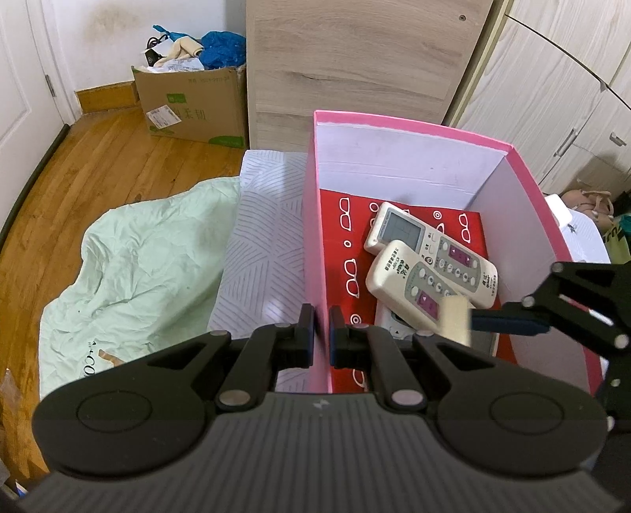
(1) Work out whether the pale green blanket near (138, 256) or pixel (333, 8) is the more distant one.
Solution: the pale green blanket near (138, 256)
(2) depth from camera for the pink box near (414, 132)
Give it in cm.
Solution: 23.4 centimetres
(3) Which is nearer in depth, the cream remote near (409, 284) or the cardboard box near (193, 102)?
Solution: the cream remote
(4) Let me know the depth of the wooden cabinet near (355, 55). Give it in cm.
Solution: 49.9 centimetres
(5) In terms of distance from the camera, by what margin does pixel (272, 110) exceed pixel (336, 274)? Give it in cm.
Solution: 39.2 centimetres
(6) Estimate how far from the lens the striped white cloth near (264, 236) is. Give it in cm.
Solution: 26.9 centimetres
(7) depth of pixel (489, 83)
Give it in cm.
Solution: 48.0 centimetres
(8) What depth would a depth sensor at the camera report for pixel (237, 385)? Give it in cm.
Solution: 6.3 centimetres
